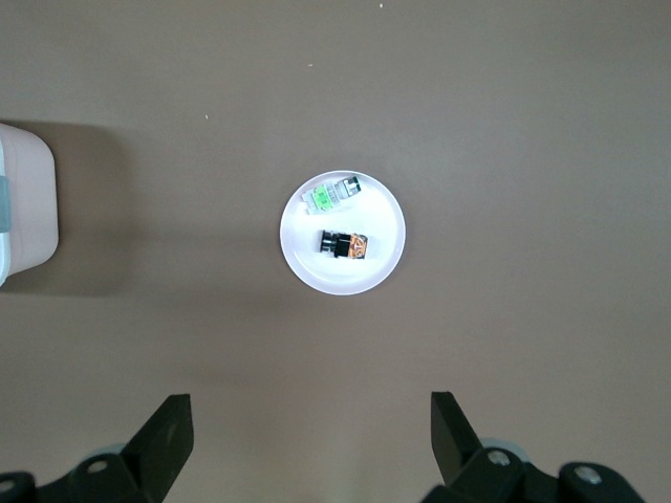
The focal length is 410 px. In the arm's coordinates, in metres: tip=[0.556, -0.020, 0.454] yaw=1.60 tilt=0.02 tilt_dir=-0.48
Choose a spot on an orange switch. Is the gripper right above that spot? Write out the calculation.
Orange switch: at (342, 244)
Going straight down, the gripper lands at: (331, 252)
Error right in the picture ≈ 0.017 m
Error up in the picture ≈ 0.012 m
Picture right, in the arm's axes = (cos(yaw), sin(yaw)) = (cos(1.60), sin(1.60)) = (-0.029, 1.000)
Picture up, in the arm's axes = (-sin(yaw), cos(yaw)) = (-1.000, -0.029)
Move = error right × picture right + error up × picture up = 0.017 × (-0.029, 1.000) + 0.012 × (-1.000, -0.029) = (-0.012, 0.017) m
Goal = tip + move = (0.556, -0.020) + (-0.012, 0.017) = (0.544, -0.003) m
Length of the move = √((-0.012)² + 0.017²) = 0.021 m
Lined up (within 0.02 m)? 0.021 ≥ 0.02, so no
